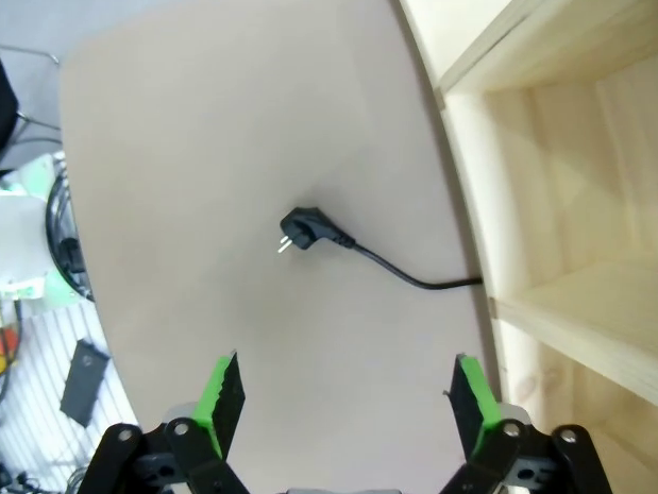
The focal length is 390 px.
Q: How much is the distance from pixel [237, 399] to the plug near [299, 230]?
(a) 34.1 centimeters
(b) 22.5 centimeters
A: b
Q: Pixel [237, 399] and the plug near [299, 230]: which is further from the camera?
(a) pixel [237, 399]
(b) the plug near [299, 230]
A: b
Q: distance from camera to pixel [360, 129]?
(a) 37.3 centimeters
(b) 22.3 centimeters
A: a
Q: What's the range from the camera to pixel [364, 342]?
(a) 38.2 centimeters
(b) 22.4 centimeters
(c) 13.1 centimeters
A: a
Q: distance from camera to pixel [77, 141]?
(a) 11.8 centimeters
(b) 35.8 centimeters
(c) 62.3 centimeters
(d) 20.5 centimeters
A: b
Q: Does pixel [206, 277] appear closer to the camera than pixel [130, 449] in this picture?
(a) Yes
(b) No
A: b
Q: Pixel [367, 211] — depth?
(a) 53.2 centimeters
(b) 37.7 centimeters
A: b
